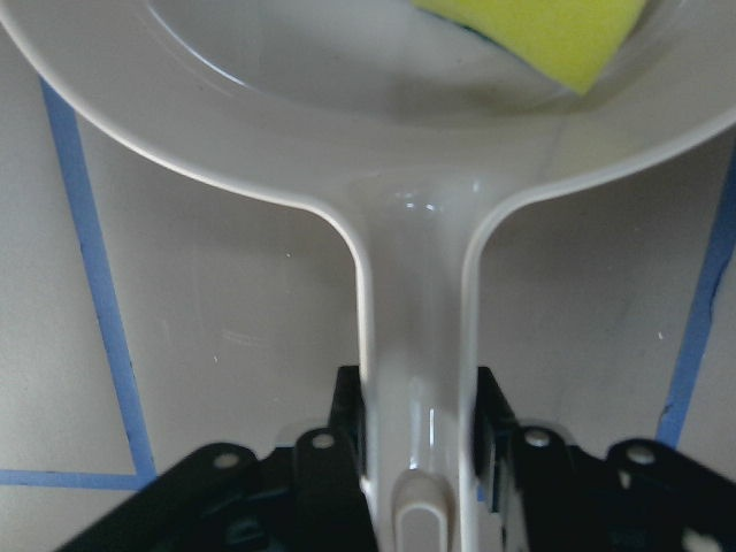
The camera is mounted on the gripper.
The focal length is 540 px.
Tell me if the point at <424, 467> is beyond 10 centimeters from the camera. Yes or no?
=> yes
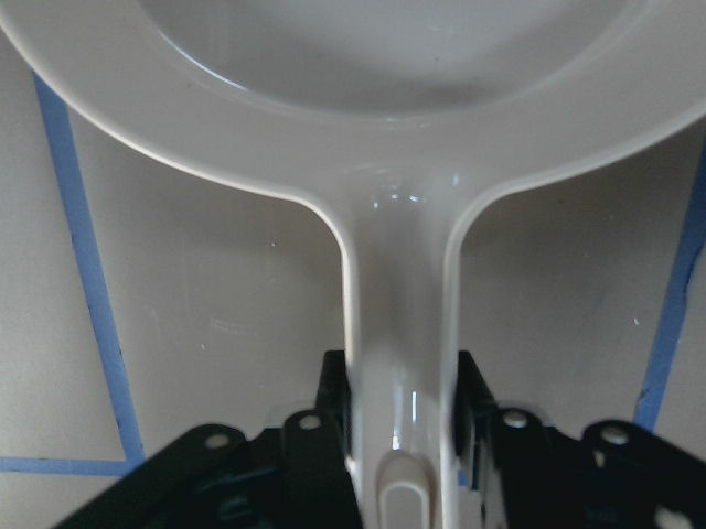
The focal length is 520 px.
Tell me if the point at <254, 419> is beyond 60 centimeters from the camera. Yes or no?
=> no
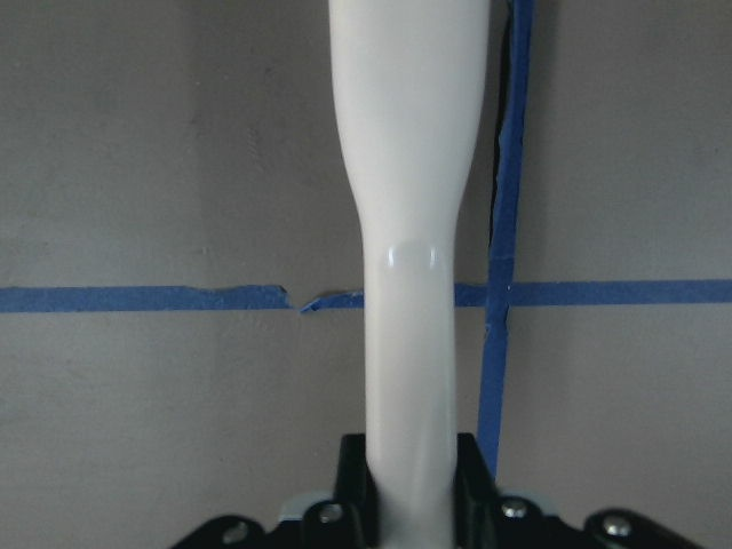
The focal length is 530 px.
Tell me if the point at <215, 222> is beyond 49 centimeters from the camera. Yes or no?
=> no
